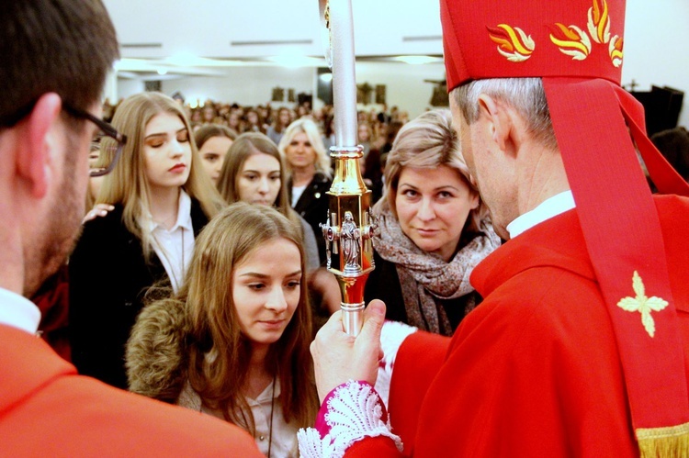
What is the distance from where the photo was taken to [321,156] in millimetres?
5461

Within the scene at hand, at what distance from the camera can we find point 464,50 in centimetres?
147

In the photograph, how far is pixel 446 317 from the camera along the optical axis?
2613 mm

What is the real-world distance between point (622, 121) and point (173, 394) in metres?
1.49

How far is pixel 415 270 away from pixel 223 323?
0.74m

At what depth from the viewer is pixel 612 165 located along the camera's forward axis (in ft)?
4.24

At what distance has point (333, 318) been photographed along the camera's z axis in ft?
5.31

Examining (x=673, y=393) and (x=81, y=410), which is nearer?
(x=81, y=410)

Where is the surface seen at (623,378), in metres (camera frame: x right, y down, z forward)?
(0.47, 0.25, 1.19)

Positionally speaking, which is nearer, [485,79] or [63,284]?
[485,79]

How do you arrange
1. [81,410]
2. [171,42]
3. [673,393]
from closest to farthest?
[81,410] → [673,393] → [171,42]

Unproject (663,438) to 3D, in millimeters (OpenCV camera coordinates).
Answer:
(518, 340, 1152)

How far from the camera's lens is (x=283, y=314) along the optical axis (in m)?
2.25

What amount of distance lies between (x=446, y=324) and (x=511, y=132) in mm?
1322

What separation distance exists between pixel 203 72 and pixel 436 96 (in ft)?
17.8

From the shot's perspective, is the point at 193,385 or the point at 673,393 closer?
the point at 673,393

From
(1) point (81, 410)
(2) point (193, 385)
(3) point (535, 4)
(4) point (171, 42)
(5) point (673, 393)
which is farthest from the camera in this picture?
(4) point (171, 42)

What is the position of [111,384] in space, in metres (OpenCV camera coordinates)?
(-0.86, 0.58, 2.63)

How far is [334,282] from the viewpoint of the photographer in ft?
8.92

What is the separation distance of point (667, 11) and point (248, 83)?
8.03 m

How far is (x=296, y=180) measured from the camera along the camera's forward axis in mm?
5367

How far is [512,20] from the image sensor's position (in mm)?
1421

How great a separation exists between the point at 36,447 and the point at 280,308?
1492 mm
